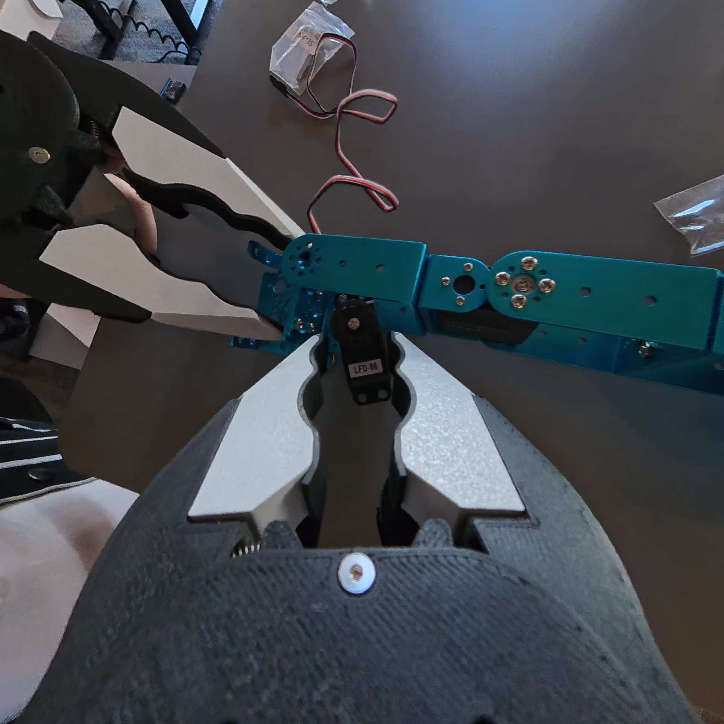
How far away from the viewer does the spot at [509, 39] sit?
20.2 cm.
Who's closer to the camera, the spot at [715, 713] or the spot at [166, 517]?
The spot at [166, 517].
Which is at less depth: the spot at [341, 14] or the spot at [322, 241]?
The spot at [322, 241].
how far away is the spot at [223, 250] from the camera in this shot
20.9 cm.
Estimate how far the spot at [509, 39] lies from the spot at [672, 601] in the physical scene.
33.4 cm.
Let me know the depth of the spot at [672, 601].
14.0 cm.
